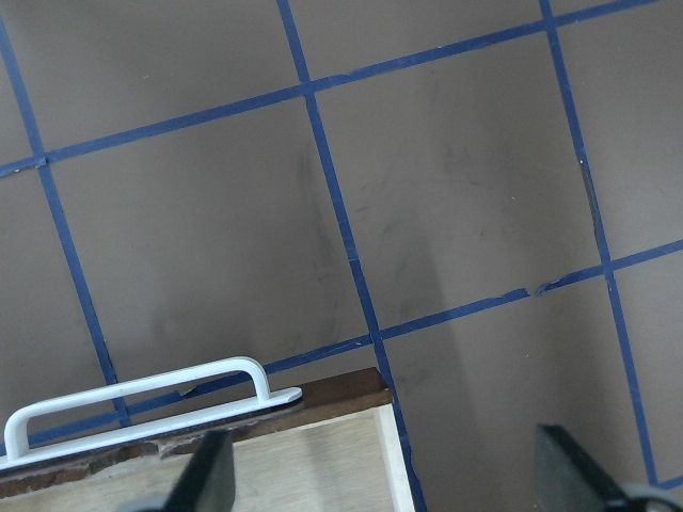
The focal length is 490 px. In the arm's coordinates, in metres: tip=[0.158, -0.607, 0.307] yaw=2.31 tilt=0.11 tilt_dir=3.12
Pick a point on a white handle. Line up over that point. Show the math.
White handle: at (19, 453)
Spot straight below the gripper: (334, 313)
Offset right in the image ~ -0.205 m
Offset up in the image ~ -0.063 m
Image right, in the arm's axes = (cos(yaw), sin(yaw)) = (cos(2.31), sin(2.31)) = (-0.674, 0.739)
Image up, in the arm's axes = (-sin(yaw), cos(yaw)) = (-0.739, -0.674)
Move = offset right * image right + offset up * image up = -0.205 * (-0.674, 0.739) + (-0.063) * (-0.739, -0.674) = (0.185, -0.109) m
Target = tip + move = (0.158, -0.607) + (0.185, -0.109) = (0.343, -0.716) m
Distance to move = sqrt(0.185**2 + (-0.109)**2) = 0.215 m
Already lined up (within 0.02 m)? 0.215 >= 0.02, so no
